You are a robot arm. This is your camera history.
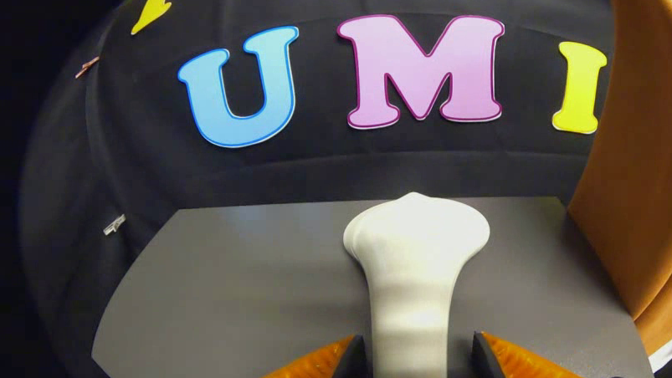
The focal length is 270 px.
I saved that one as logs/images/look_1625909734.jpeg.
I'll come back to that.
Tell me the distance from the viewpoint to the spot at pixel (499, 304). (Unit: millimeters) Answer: 138
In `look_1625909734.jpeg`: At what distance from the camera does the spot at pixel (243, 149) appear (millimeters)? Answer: 659
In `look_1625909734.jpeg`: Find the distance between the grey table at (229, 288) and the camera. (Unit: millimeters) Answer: 213
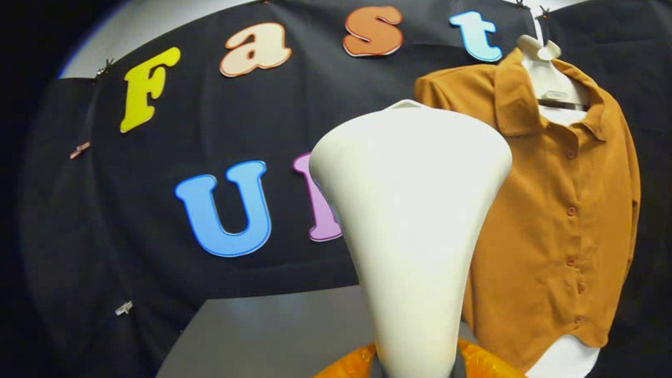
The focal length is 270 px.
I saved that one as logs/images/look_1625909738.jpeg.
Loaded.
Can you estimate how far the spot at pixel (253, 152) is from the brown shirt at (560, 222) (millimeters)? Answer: 803
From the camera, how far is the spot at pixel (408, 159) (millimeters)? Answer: 99
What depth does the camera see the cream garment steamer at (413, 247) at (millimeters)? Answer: 91
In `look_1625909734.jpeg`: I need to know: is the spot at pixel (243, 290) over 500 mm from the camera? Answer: No.
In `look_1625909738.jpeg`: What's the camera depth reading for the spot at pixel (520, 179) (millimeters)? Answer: 308
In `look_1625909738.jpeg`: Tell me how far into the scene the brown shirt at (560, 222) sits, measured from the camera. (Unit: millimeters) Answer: 293
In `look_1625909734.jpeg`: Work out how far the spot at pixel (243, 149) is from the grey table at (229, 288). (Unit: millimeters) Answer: 512
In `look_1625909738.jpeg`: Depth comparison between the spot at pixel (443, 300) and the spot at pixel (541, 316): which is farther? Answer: spot at pixel (541, 316)
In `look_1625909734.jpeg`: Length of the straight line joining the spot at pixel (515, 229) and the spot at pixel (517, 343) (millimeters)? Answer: 118
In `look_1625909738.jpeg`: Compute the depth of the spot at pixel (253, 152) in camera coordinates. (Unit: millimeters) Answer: 824
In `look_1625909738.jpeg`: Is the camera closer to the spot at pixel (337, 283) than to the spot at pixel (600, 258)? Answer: No.
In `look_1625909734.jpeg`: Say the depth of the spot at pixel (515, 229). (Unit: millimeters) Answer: 192
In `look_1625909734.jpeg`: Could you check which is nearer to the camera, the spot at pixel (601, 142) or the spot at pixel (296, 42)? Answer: spot at pixel (601, 142)
